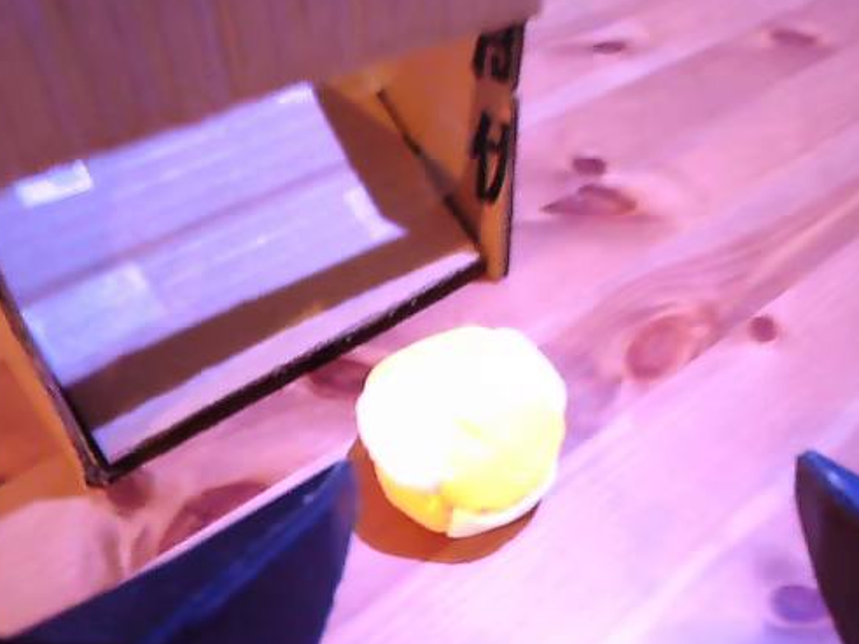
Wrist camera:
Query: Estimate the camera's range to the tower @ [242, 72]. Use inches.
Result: 6.8
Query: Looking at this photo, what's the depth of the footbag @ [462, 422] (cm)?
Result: 20.3
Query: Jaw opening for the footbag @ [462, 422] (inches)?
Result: 2.2
